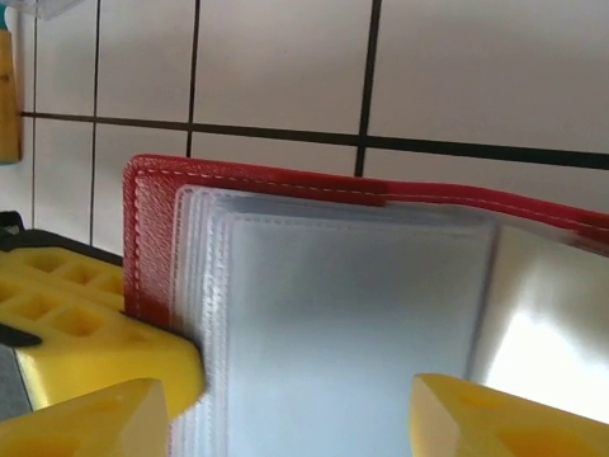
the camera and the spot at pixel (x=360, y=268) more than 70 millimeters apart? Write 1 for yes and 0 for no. 1
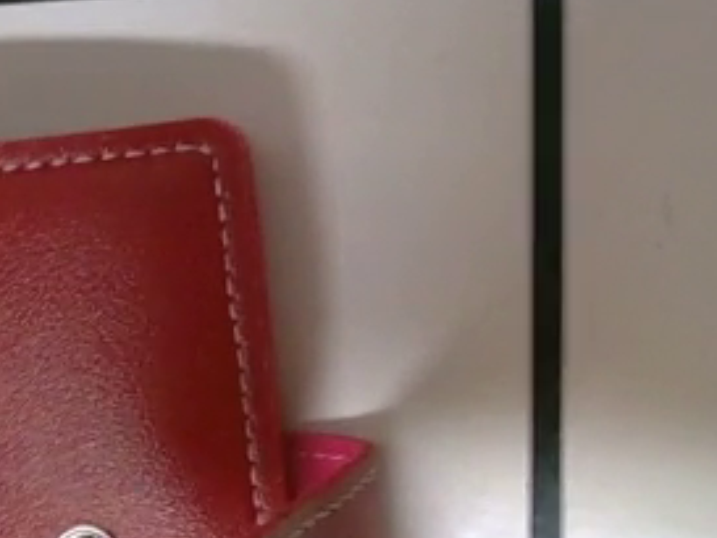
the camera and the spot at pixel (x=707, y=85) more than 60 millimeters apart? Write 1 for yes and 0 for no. 1
